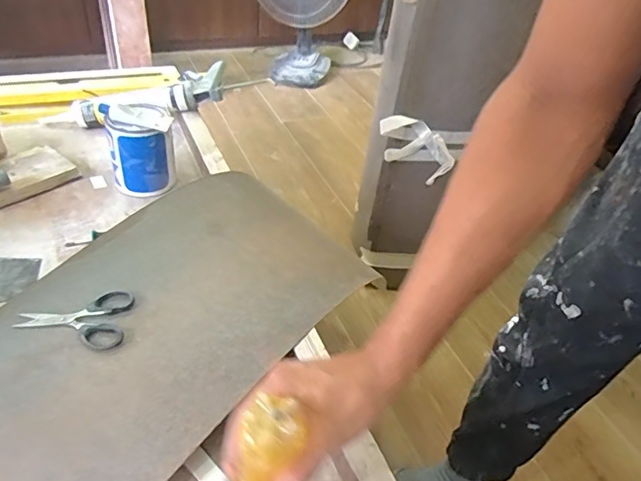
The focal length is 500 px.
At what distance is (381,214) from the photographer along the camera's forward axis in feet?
3.514

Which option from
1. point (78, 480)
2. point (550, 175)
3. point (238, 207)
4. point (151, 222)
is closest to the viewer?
point (550, 175)

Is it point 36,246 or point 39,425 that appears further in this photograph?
point 36,246

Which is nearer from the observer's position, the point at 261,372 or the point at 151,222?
the point at 261,372

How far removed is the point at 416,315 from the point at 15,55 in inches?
69.09

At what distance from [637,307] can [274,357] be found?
36.4 cm

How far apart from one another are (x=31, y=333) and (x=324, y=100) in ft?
5.271

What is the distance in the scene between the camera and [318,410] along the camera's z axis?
1.197 ft

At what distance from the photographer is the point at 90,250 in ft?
2.001

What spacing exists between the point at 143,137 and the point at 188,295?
0.283m

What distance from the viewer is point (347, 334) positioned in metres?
1.058

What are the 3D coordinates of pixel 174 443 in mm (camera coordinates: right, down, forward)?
(-138, 191, 466)

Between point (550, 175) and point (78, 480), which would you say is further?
point (78, 480)

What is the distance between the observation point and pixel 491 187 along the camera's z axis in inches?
14.34

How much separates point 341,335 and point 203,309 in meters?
0.526

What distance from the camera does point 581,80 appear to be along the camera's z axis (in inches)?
12.52

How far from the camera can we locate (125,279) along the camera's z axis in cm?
58.2

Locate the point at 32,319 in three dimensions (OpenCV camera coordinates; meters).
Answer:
(-0.316, 0.087, 0.537)

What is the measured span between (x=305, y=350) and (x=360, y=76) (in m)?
1.772

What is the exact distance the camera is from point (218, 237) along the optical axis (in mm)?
665

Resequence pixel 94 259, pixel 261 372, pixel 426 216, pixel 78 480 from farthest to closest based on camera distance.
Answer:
1. pixel 426 216
2. pixel 94 259
3. pixel 261 372
4. pixel 78 480

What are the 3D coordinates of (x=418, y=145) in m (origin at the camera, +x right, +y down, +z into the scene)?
(0.188, -0.182, 0.969)

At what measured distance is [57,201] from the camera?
2.450ft
